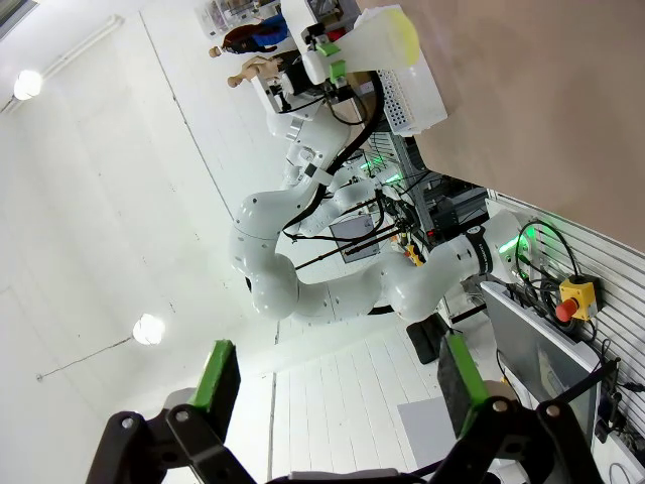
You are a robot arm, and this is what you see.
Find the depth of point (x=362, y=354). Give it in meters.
Somewhere near 3.552 meters.
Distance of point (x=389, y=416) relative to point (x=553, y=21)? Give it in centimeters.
290.9 centimeters
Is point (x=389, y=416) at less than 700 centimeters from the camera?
Yes
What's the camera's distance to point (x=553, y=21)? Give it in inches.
11.4 inches, roughly.
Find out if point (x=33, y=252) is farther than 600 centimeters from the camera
No
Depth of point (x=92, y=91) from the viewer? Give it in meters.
3.677 meters.
